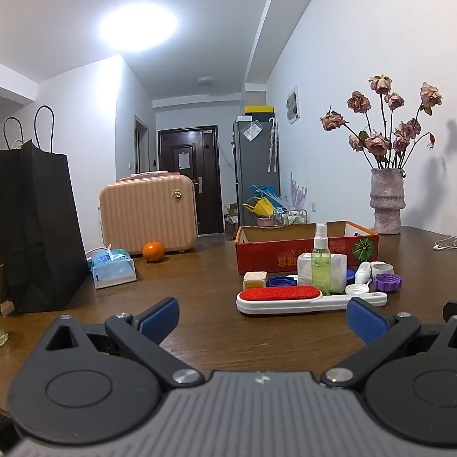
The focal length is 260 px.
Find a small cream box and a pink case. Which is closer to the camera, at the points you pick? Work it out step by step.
Small cream box: pixel (255, 279), depth ≈ 45.7 cm
Pink case: pixel (148, 214), depth ≈ 73.8 cm
Comparison: 45.7 < 73.8
Answer: small cream box
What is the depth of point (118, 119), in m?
2.56
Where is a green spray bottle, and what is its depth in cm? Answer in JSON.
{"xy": [321, 264], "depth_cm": 41.5}
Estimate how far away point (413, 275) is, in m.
0.49
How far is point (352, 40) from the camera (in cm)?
120.3
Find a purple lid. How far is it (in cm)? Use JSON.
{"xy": [387, 282], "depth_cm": 42.4}
